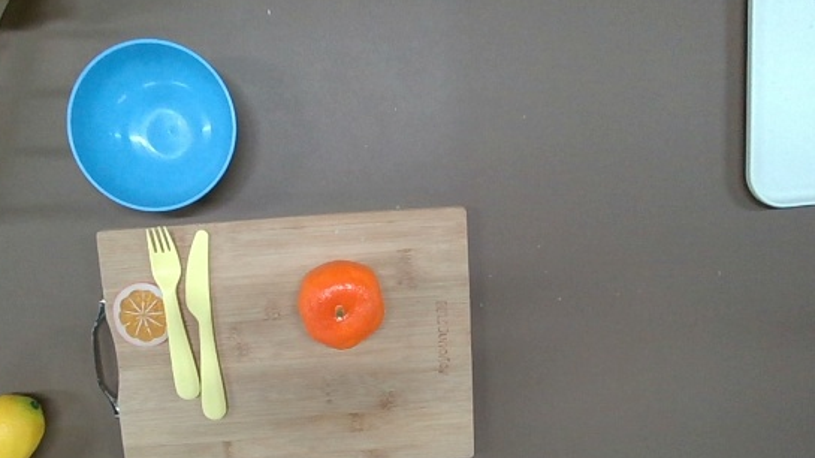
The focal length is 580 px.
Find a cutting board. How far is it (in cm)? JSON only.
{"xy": [388, 400], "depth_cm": 53.9}
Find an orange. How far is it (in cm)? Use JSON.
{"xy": [341, 297], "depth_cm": 46.8}
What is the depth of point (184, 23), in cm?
50.3
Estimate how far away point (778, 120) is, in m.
0.52
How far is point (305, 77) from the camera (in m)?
0.51
